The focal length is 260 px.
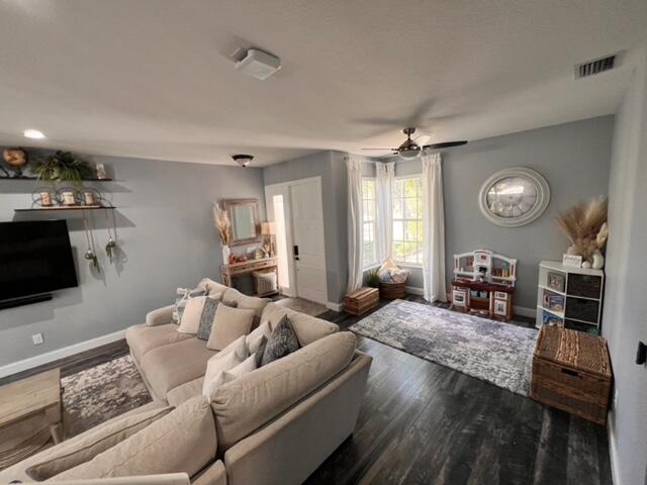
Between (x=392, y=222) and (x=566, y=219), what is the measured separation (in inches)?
99.5

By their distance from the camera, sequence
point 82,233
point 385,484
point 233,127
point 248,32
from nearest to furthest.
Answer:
point 248,32
point 385,484
point 233,127
point 82,233

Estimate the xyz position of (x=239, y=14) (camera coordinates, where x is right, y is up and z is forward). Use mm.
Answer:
(-379, 1025, 1174)

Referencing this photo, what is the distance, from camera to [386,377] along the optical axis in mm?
2625

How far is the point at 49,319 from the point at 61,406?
201cm

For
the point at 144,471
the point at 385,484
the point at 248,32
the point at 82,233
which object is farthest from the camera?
the point at 82,233

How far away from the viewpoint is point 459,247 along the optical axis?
4289mm

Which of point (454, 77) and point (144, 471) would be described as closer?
point (144, 471)

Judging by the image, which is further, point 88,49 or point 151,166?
point 151,166

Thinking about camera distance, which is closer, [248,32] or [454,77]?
[248,32]

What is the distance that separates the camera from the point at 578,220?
121 inches

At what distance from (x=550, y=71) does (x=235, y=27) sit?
82.9 inches

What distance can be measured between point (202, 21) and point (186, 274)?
3.92 m

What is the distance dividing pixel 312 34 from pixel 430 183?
3.46m

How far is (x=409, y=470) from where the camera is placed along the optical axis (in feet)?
5.54

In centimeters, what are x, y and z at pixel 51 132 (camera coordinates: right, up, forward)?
(-270, 109, 258)

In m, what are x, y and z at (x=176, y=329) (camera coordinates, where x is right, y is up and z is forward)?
(-1.55, -0.92, 2.74)

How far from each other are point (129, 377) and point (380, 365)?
2.71m

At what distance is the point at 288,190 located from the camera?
4.80 meters

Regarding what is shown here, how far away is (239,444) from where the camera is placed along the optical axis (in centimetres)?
119

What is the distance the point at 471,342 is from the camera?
3146mm

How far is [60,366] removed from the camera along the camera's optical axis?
3.13 m

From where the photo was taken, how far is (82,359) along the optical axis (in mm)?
3275
